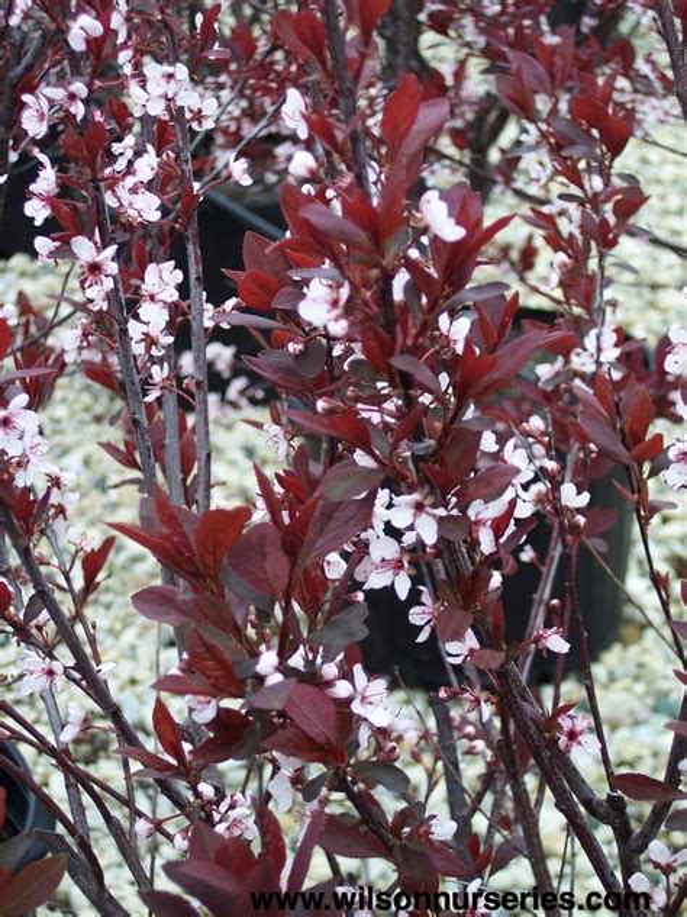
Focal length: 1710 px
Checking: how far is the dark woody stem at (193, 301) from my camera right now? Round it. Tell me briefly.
Along the camera's viewing axis, the dark woody stem at (193, 301) is 41 inches out.

